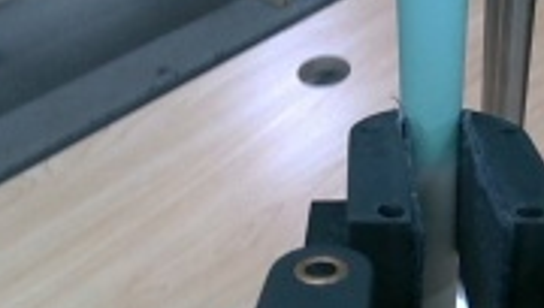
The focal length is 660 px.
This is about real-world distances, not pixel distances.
The distance separating the spot at (101,140) and the spot at (194,227) is roughly 5.7 in.
From the look of it, the spot at (101,64) is 72.3 in from the camera.
Of the spot at (358,212) and the spot at (194,227), the lower depth value goes to the spot at (358,212).
The spot at (276,252) is at a depth of 18.0 in.
The depth at the spot at (71,83) is 70.5 in.
The spot at (101,140) has a depth from the camera of 23.0 in.
From the look of it, the spot at (204,215) is 19.6 in from the camera.
